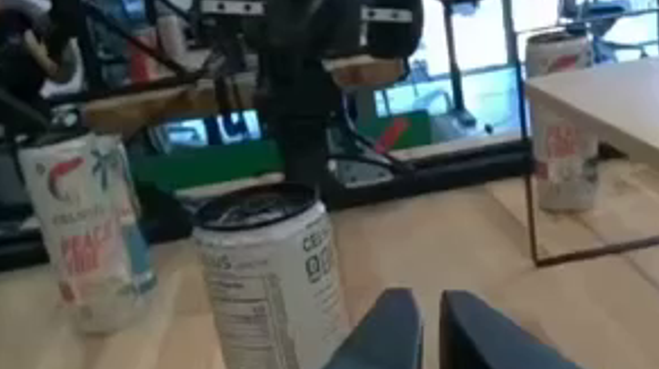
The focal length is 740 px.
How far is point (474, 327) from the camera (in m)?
0.091
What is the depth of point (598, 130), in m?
0.397
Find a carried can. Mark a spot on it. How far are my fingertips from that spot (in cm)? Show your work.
Where the fingertips would meet: pixel (443, 332), depth: about 10.9 cm
Carried can: pixel (263, 227), depth: about 28.7 cm
Forward = object depth - fingertip depth = 28.7 - 10.9 = 17.8 cm
Right of the fingertips: about -5.2 cm
Down from the fingertips: about -1.0 cm
Distance = sqrt(forward^2 + right^2 + down^2) = sqrt(17.8^2 + (-5.2)^2 + (-1.0)^2) = 18.6 cm
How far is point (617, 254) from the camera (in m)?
0.570
